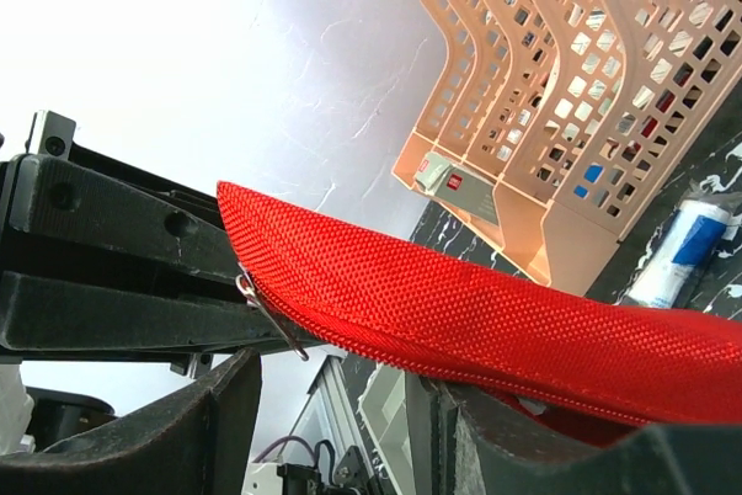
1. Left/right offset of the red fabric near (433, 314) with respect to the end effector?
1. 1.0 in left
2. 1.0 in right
2
